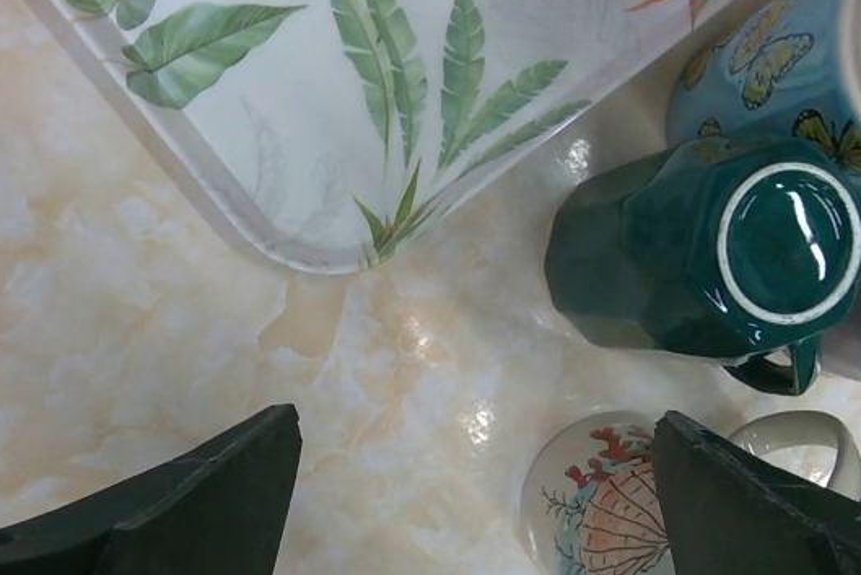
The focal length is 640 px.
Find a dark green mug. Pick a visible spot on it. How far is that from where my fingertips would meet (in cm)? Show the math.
Where the fingertips would meet: at (471, 428), depth ≈ 14.9 cm
Dark green mug: at (716, 248), depth ≈ 17.7 cm
Forward = object depth - fingertip depth = 17.7 - 14.9 = 2.8 cm
Right of the fingertips ≈ 6.9 cm
Down from the fingertips ≈ -4.7 cm
Straight-line distance = sqrt(forward^2 + right^2 + down^2) = sqrt(2.8^2 + 6.9^2 + (-4.7)^2) = 8.8 cm
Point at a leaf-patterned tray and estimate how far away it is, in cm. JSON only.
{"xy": [326, 100], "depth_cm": 26.0}
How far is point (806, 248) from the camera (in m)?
0.182
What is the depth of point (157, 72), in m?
0.249
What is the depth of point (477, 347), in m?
0.284
